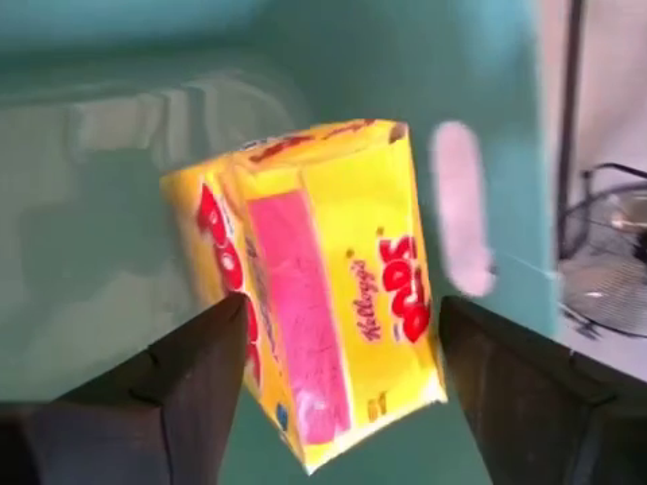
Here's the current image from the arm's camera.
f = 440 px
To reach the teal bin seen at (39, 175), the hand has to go left.
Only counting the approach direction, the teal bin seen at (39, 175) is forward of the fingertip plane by 76 millimeters.
